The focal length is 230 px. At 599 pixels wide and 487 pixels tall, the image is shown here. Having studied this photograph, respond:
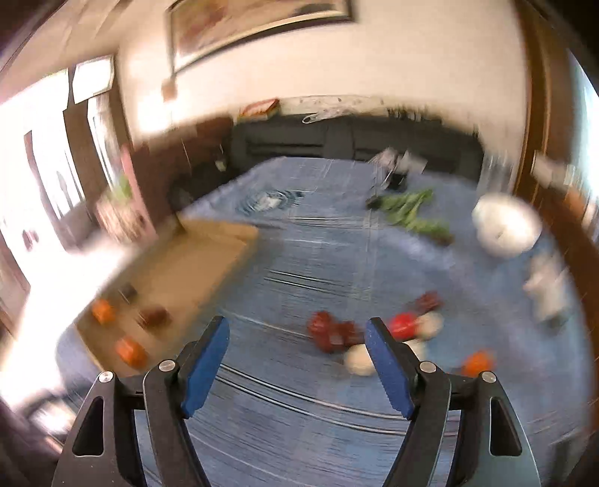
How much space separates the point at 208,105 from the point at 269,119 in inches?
32.98

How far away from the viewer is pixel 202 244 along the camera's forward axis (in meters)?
0.404

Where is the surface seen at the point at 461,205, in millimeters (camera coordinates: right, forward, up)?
(388, 427, 123)

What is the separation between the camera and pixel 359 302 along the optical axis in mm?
277

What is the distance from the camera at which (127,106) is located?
6.969 ft

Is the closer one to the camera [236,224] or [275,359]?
[275,359]

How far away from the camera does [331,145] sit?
128.4 cm

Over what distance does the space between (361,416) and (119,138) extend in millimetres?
3805

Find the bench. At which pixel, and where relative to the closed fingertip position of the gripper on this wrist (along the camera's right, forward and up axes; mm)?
[318, 255], offset (34, 220, 41)

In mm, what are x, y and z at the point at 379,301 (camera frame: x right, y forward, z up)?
(105, 274, -54)

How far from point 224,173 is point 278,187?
1.196 meters

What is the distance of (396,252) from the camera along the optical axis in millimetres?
329

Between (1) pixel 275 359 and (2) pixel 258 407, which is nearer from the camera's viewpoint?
(2) pixel 258 407

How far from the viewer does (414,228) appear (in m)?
0.363

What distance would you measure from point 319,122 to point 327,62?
1.680 ft

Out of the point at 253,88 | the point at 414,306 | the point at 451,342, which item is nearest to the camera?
the point at 451,342

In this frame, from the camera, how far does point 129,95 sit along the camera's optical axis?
6.449ft

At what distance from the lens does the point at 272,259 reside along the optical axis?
36.0cm
